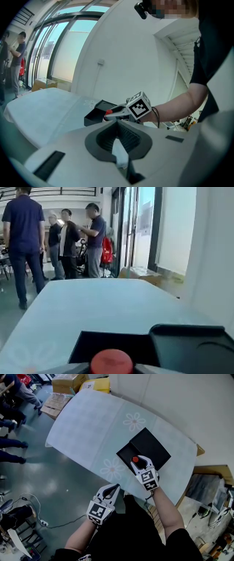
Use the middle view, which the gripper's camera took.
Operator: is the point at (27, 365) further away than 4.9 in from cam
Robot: Yes
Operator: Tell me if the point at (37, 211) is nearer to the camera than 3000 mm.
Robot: Yes
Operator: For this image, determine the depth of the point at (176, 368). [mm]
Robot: 117 mm
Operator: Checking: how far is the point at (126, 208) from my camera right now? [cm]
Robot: 299.4 cm
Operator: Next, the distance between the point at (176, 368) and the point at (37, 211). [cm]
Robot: 213.0 cm
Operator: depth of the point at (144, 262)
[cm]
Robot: 216.7 cm
